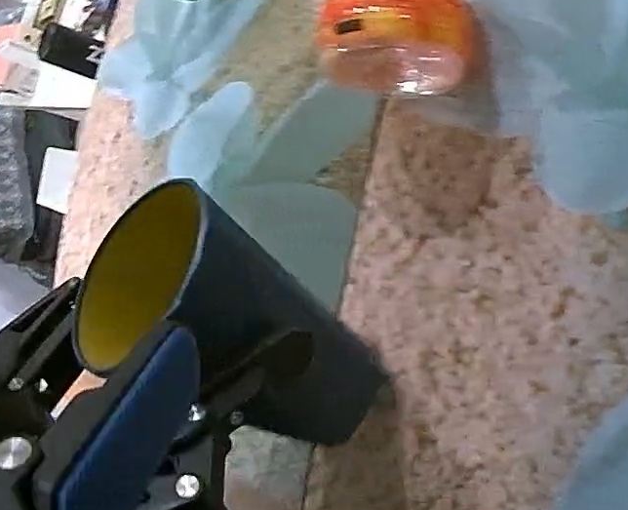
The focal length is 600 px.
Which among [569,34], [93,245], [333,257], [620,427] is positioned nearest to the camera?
[620,427]

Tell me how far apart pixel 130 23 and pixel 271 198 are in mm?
255

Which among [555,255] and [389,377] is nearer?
[555,255]

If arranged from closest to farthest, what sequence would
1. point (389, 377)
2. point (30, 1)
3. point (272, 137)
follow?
point (389, 377)
point (272, 137)
point (30, 1)

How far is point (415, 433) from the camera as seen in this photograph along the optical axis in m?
0.265

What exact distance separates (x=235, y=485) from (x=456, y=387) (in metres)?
0.165

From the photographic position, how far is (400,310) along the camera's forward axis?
274 millimetres

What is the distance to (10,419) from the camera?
0.211 metres

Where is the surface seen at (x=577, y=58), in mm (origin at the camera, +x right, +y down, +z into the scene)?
(109, -81, 223)

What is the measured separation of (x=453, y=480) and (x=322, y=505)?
82mm

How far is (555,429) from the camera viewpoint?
0.729 feet

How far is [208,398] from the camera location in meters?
0.185

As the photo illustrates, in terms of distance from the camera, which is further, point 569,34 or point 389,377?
point 389,377

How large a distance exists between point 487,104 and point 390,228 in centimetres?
7.3

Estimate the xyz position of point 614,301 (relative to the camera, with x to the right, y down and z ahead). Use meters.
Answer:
(0.114, 0.021, 0.209)

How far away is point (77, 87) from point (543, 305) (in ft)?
3.923

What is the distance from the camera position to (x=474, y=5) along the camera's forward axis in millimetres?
257

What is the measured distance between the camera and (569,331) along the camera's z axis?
8.70 inches

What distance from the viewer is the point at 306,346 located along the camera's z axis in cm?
20.1

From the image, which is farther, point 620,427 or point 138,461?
point 620,427

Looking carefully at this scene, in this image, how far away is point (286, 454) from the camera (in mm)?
317

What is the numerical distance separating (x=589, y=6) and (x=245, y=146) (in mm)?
212

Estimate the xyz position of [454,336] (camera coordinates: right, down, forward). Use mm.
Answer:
(60, 36, 255)
